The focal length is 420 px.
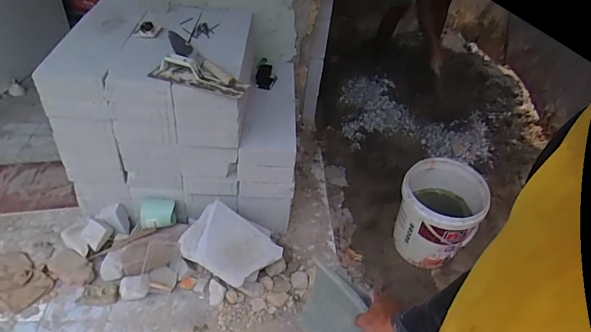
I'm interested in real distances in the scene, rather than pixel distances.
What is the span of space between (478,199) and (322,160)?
80.0 cm

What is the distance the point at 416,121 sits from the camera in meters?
2.547

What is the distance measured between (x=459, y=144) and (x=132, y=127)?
186.5 cm

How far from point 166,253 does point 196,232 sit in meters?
0.140

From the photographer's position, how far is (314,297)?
107.3cm

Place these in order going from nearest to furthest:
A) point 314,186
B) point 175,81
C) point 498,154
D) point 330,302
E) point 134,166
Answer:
point 330,302 → point 175,81 → point 134,166 → point 314,186 → point 498,154

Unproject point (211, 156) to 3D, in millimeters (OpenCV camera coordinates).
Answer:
(-290, -34, 1437)

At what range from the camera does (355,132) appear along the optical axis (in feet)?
7.795

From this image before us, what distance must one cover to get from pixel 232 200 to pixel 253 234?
7.19 inches

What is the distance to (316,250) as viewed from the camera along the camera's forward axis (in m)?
1.716

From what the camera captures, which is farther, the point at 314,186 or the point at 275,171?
the point at 314,186

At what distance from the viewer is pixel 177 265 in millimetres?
1498

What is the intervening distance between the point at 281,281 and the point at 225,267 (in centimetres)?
23.3

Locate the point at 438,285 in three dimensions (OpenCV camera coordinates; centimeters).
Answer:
(59.9, 49.9, 174.1)

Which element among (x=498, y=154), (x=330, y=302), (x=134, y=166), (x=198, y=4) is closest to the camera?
(x=330, y=302)

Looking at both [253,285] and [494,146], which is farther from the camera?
[494,146]

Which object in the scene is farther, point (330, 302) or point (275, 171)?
point (275, 171)

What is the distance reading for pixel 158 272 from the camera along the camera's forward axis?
147.0 centimetres

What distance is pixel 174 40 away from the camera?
4.339 feet

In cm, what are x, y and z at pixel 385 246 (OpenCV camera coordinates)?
(39.8, 35.6, 184.6)

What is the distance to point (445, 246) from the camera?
1646 mm

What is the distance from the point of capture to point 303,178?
2046 millimetres

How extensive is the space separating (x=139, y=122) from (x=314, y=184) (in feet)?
3.158
